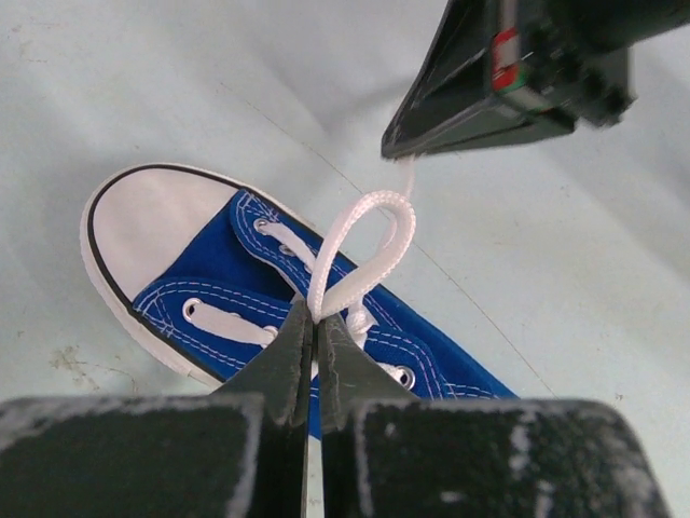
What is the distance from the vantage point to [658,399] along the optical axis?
259mm

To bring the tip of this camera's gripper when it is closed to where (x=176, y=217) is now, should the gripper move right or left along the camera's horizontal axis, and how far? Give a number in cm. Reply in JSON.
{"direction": "left", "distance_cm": 6.3}

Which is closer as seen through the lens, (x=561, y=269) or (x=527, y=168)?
(x=561, y=269)

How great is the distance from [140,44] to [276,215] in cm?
15.4

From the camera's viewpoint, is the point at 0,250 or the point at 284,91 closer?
the point at 0,250

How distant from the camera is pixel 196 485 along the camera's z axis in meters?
0.030

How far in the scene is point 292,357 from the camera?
0.097m

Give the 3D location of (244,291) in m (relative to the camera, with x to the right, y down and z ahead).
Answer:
(-0.040, 0.013, 0.181)

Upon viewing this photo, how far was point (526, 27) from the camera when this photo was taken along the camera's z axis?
0.501ft

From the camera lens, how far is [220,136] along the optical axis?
0.860 feet

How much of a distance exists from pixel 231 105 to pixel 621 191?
25.6 centimetres

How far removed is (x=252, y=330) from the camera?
17.3 cm

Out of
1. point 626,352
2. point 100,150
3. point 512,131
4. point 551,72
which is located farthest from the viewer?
point 626,352

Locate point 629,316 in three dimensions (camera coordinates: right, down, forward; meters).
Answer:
(0.165, 0.034, 0.275)

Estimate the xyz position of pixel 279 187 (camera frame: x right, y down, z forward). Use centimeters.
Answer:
(-3.7, -4.0, 25.8)

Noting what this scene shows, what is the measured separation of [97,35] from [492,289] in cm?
27.6

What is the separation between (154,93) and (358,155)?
0.124 m

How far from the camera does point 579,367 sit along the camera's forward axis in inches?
10.09

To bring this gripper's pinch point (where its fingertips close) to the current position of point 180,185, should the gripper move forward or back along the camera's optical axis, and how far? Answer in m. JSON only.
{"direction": "forward", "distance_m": 0.055}

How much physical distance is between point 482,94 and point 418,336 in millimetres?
101

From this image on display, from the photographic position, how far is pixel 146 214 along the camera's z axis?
19.5cm

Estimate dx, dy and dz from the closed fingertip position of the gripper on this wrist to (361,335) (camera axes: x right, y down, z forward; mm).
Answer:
(15, 10, 23)

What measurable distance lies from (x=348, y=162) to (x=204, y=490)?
25.4cm

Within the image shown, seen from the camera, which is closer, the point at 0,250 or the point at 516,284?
the point at 0,250

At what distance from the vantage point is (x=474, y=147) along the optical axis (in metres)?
0.216

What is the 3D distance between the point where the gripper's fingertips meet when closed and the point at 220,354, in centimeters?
5.3

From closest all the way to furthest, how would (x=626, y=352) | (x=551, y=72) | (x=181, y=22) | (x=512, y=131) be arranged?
(x=551, y=72), (x=512, y=131), (x=626, y=352), (x=181, y=22)
